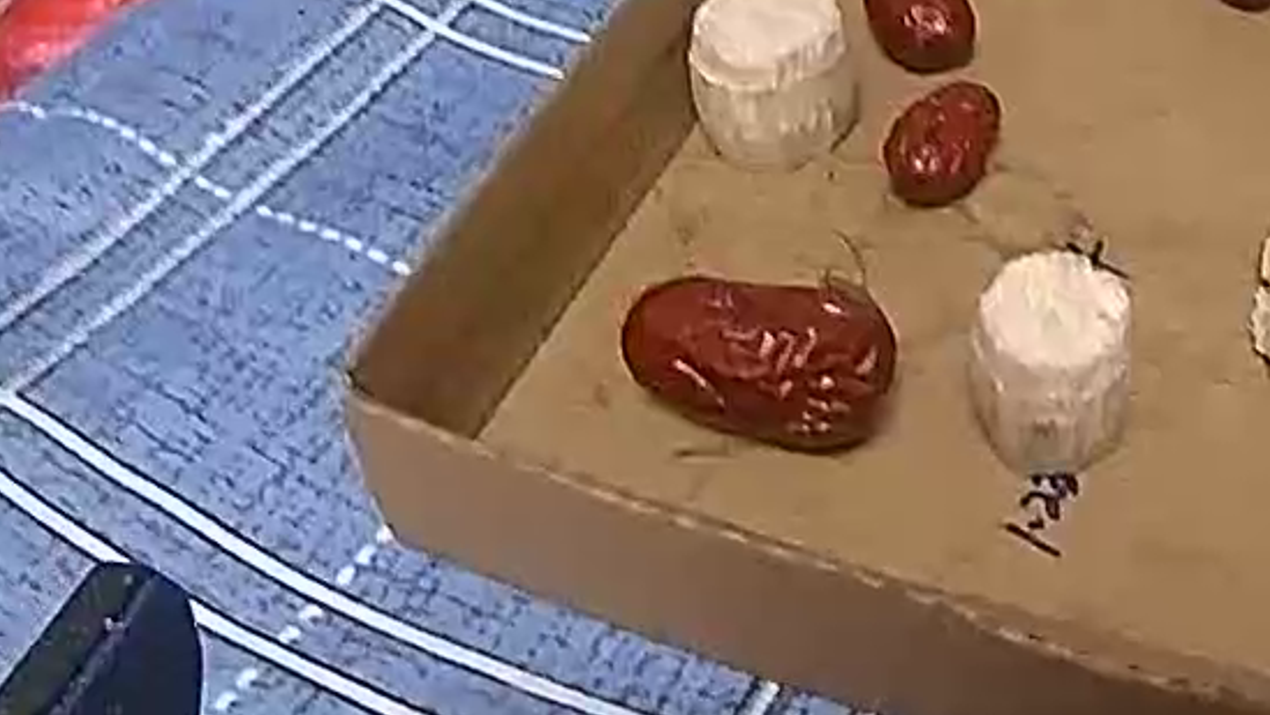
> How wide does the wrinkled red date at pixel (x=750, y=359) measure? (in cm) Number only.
2.5
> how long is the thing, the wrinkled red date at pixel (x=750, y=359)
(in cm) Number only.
4.4
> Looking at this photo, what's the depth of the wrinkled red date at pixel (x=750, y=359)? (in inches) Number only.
8.9
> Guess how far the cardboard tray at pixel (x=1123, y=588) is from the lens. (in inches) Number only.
8.5
